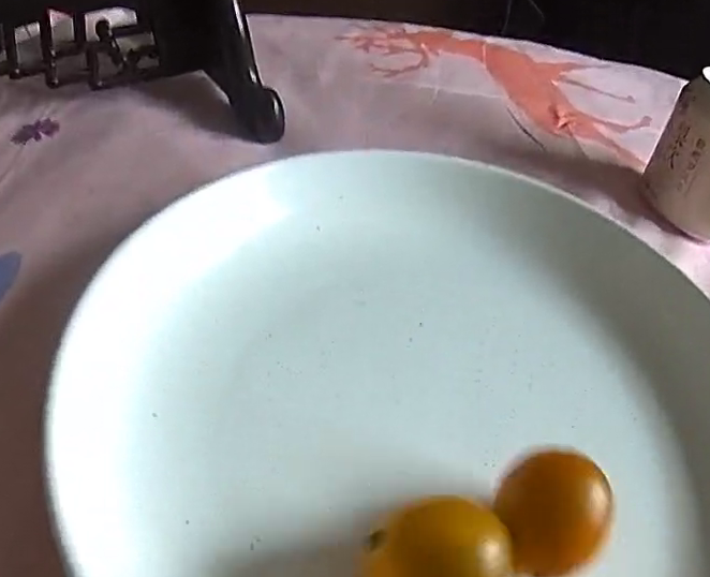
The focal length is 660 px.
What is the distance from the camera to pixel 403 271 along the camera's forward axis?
0.265 metres

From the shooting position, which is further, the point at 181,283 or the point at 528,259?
the point at 528,259

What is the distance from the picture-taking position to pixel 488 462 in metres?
0.210

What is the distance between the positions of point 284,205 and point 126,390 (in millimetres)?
101

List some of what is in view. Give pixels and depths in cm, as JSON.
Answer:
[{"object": "plate", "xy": [284, 339], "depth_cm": 23.1}]

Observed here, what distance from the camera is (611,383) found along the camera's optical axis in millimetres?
246

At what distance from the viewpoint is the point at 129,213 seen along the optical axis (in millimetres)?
275

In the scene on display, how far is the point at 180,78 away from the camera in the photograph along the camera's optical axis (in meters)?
0.379

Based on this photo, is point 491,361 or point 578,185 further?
point 578,185

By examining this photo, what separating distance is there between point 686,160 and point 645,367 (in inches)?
5.88

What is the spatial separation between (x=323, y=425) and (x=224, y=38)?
225mm

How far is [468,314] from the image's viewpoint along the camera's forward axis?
0.257 m

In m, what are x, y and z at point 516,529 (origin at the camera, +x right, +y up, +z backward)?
(0.045, -0.063, -0.167)

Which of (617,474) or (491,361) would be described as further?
(491,361)

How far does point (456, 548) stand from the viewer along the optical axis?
15.0cm

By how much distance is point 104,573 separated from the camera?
5.22 inches

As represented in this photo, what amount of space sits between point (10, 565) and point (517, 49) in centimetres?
50.7

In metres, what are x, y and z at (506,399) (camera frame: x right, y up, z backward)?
(0.055, -0.038, -0.230)
